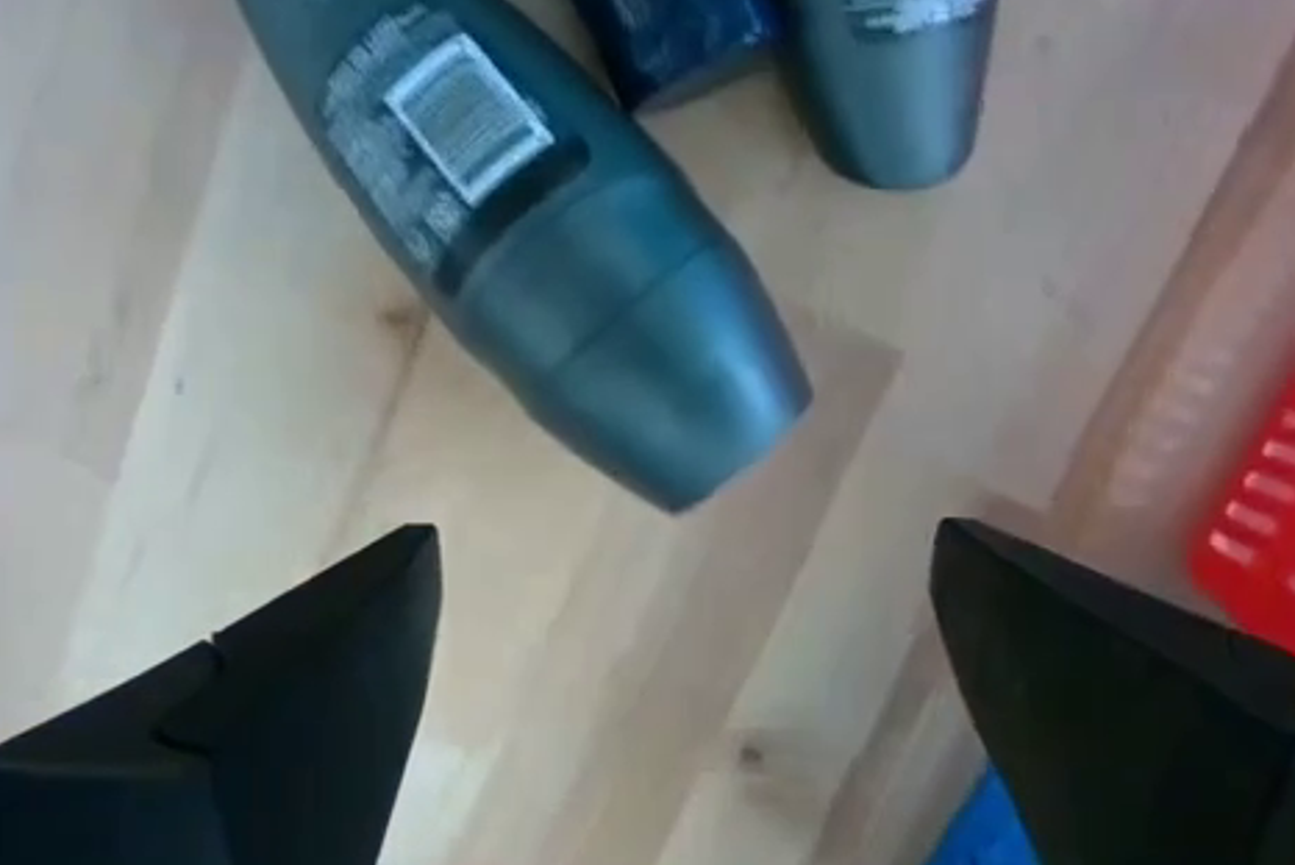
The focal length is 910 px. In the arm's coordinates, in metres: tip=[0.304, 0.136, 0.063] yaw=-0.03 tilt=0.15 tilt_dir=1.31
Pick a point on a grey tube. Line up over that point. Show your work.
Grey tube: at (518, 201)
Going straight down, the gripper lands at: (679, 490)
Offset right in the picture ≈ -0.024 m
Offset up in the picture ≈ 0.044 m
Picture right, in the arm's axes = (cos(yaw), sin(yaw)) = (cos(-0.03), sin(-0.03)) = (1.000, -0.030)
Picture up, in the arm's axes = (-sin(yaw), cos(yaw)) = (0.030, 1.000)
Move = offset right × picture right + offset up × picture up = -0.024 × (1.000, -0.030) + 0.044 × (0.030, 1.000) = (-0.023, 0.045) m
Goal = tip + move = (0.304, 0.136) + (-0.023, 0.045) = (0.281, 0.181) m
Length of the move = √((-0.023)² + 0.045²) = 0.051 m
Lined up to begin with (within 0.02 m)? 0.051 ≥ 0.02, so no
